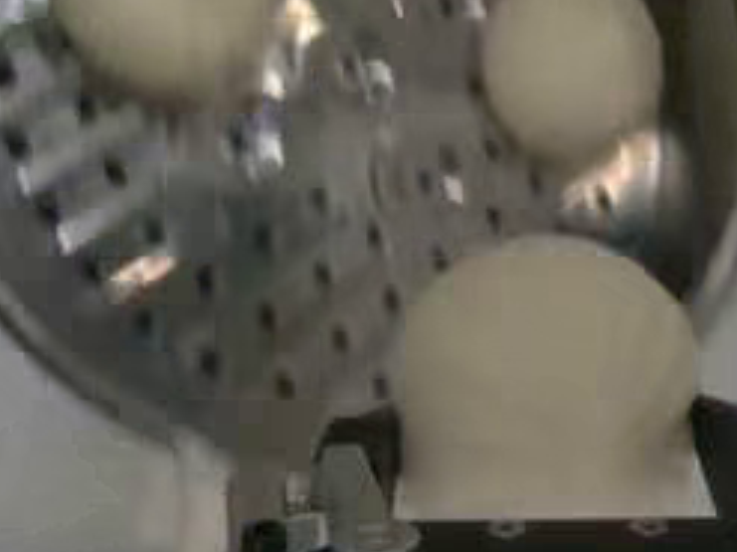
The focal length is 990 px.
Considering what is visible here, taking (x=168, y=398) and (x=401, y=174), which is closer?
(x=168, y=398)

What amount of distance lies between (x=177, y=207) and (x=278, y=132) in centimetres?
4.5

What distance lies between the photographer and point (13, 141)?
0.332 m

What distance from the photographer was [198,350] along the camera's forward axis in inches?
13.53

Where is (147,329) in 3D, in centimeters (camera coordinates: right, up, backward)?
(-7.1, -1.7, -33.9)

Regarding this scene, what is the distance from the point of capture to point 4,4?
13.18 inches

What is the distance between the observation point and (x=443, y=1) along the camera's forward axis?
0.384 m

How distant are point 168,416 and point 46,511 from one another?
0.563ft

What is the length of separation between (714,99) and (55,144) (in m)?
0.239

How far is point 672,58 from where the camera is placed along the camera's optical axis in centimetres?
38.6

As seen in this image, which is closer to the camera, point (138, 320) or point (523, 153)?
point (138, 320)

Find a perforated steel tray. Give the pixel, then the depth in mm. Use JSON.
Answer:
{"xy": [249, 252], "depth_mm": 353}

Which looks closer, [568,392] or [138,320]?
[568,392]

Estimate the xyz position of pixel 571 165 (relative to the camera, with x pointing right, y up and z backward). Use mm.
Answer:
(82, 44, -386)

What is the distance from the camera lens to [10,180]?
0.329m

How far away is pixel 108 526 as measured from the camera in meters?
0.475

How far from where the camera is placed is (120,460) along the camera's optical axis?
48.0 cm

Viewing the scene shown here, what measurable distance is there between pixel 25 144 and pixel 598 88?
0.197 m
